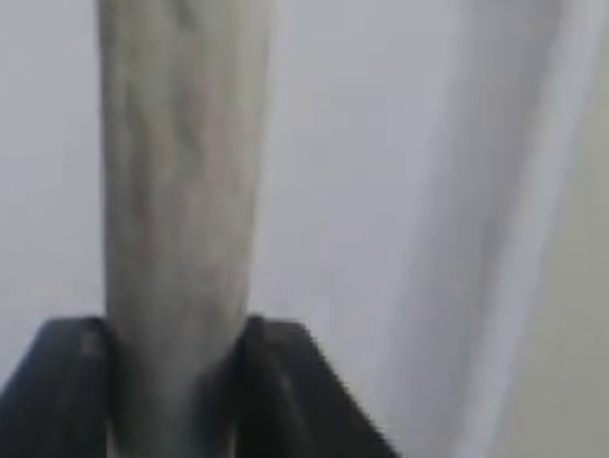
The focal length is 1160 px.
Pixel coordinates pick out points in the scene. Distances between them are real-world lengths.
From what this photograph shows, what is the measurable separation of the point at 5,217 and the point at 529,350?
0.099 m

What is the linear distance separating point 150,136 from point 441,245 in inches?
4.47

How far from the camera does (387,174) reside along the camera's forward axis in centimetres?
20.2

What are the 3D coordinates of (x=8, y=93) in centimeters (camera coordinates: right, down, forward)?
(-4.7, -2.1, 18.2)

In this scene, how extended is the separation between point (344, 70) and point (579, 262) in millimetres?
59

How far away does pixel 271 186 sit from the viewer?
0.198m

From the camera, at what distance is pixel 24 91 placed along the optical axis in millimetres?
182

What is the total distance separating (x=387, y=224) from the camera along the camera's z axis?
206mm

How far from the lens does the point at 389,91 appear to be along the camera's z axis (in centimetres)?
19.4

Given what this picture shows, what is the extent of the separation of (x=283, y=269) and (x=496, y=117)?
45 millimetres

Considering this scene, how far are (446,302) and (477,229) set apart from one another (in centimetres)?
1.6

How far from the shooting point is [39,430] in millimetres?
92

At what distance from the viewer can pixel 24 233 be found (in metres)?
0.194

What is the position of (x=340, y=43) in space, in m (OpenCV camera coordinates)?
(0.006, -0.030, 0.189)

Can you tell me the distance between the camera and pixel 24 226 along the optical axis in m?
0.193

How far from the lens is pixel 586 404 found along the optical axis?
0.234 metres

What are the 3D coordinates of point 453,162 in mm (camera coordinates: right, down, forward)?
(25, -11, 203)
